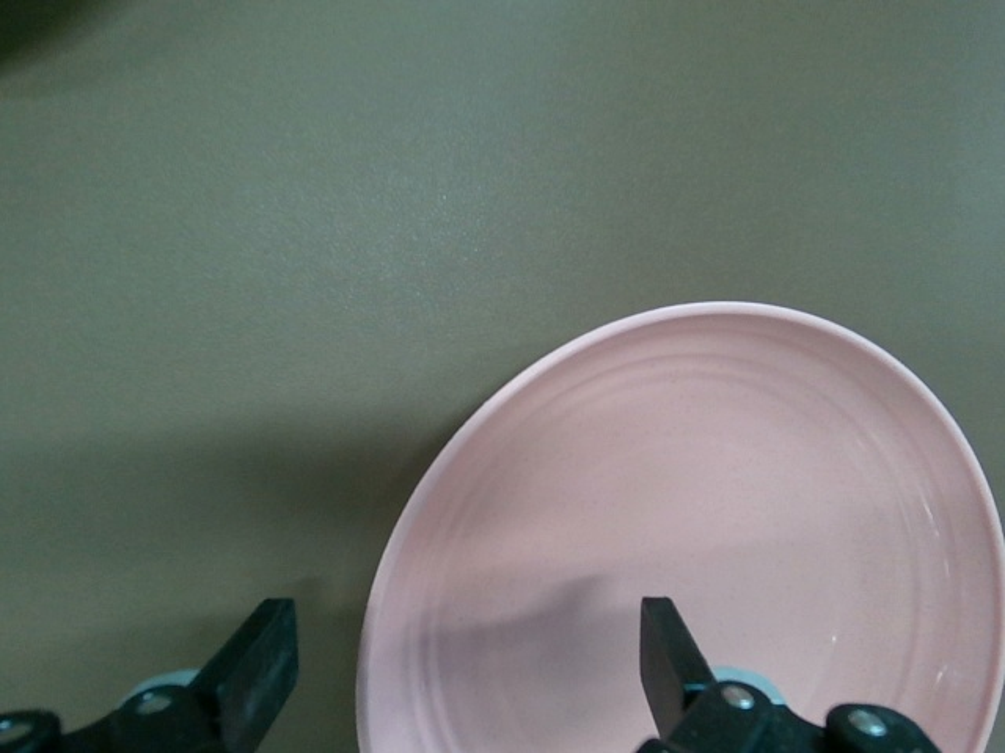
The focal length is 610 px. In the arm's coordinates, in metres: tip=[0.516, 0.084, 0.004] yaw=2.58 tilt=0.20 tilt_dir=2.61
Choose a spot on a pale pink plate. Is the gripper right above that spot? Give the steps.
Pale pink plate: pixel (705, 532)
Spot straight below the gripper: (464, 597)
Error right in the image ≈ 0.077 m
Error up in the image ≈ 0.012 m
Image right, in the arm's axes = (cos(yaw), sin(yaw)) = (cos(2.58), sin(2.58)) = (-0.846, 0.533)
Image up, in the arm's axes = (-sin(yaw), cos(yaw)) = (-0.533, -0.846)
Move = error right × image right + error up × image up = 0.077 × (-0.846, 0.533) + 0.012 × (-0.533, -0.846) = (-0.072, 0.031) m
Target = tip + move = (0.516, 0.084) + (-0.072, 0.031) = (0.444, 0.115) m
Distance to move = √((-0.072)² + 0.031²) = 0.078 m
Lined up (within 0.02 m)? 0.078 ≥ 0.02, so no
